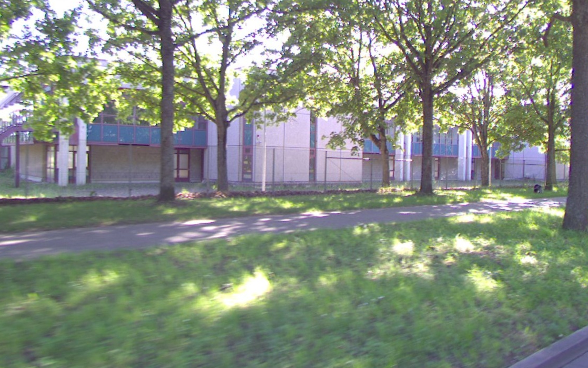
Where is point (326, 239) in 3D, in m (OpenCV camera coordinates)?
(0.53, 0.88, 8.77)

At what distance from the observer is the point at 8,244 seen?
735 centimetres

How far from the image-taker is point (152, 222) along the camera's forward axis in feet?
33.2

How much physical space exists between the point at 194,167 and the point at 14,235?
108 ft

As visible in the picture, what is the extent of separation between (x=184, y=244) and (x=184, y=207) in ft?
15.5

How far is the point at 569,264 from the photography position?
25.6ft

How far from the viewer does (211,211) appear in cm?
1193

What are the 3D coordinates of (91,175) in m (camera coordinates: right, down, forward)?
(-14.20, -0.56, 35.86)

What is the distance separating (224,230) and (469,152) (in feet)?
179

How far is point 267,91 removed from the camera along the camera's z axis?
65.1 ft

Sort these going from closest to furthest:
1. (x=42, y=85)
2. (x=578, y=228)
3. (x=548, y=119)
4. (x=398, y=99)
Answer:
(x=578, y=228) < (x=42, y=85) < (x=398, y=99) < (x=548, y=119)

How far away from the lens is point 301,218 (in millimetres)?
11861

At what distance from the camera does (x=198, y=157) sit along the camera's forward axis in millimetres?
41035

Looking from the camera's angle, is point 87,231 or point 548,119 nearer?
point 87,231

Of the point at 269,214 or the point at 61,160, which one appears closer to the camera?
the point at 269,214

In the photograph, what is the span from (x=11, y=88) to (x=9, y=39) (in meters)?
2.94

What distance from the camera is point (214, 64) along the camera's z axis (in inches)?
883

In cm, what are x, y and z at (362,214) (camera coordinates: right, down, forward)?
(167, 72, 1306)

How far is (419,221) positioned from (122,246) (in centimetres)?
675

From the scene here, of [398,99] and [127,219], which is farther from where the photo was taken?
[398,99]

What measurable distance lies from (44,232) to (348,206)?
8494 millimetres

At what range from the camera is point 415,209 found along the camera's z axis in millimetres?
14754

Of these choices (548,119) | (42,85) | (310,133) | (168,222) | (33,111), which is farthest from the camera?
(310,133)
